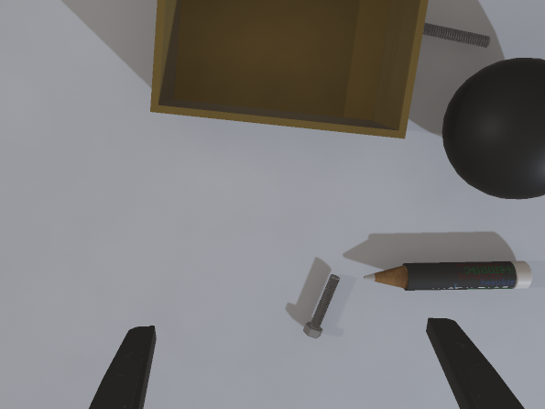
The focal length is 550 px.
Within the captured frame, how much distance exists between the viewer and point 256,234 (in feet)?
1.010

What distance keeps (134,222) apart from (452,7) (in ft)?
0.667

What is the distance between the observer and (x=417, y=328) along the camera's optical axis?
32.6cm

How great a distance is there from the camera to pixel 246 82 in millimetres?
285

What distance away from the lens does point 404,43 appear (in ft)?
0.810

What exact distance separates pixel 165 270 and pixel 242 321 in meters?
0.054

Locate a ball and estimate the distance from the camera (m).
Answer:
(520, 128), 0.236 m

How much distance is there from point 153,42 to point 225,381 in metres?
0.198

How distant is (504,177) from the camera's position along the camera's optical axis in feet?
0.813

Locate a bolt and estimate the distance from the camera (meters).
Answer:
[321, 309], 0.313 meters

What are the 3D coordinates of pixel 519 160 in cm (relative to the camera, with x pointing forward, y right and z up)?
(24.0, 10.6, 1.9)

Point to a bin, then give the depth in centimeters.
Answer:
(290, 51), 28.3 centimeters

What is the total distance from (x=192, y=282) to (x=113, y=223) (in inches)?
2.21

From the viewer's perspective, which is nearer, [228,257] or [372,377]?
[228,257]

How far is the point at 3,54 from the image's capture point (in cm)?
27.9

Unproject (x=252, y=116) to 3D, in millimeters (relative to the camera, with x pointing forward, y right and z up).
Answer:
(237, -9, 38)

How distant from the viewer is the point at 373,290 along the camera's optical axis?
1.047ft

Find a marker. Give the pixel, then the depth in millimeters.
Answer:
(456, 275), 303 millimeters

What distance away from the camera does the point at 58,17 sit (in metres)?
0.276
